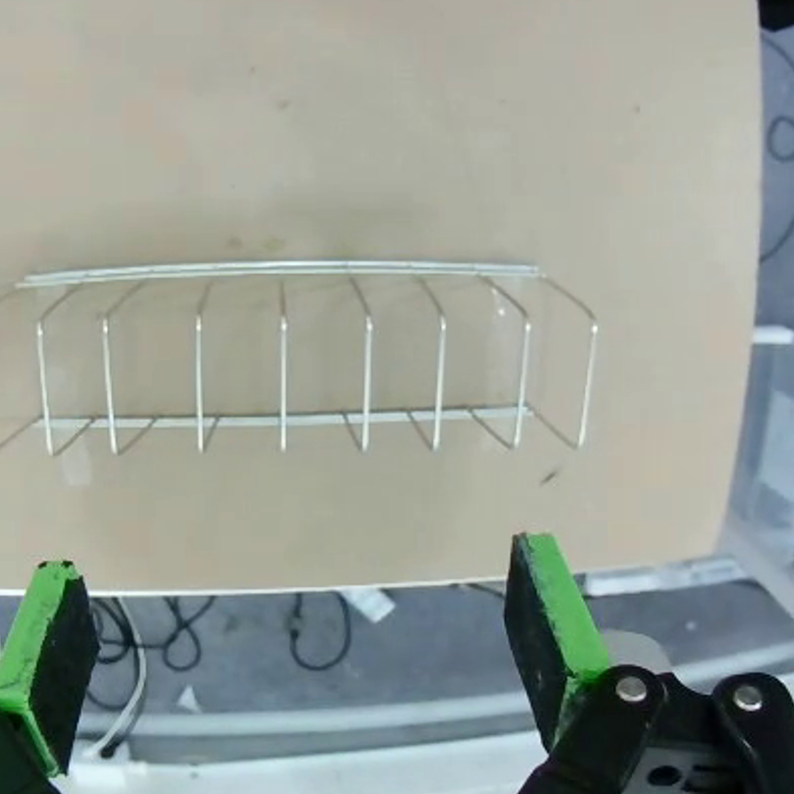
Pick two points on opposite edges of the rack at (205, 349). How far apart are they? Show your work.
True size ≈ 10.8 cm
Edge pixels: (279, 262), (281, 451)
Size in the image = √((281 − 279)² + (451 − 262)²) = 189 px
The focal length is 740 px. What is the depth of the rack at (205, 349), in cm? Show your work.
Distance from the camera = focal length × true size / size in the image = 740 × 10.8 / 189 = 42.3 cm
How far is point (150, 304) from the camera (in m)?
0.41
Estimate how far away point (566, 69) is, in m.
0.38
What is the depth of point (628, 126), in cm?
39.1
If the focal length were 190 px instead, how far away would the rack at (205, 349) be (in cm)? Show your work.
Distance from the camera = focal length × true size / size in the image = 190 × 10.8 / 189 = 10.9 cm
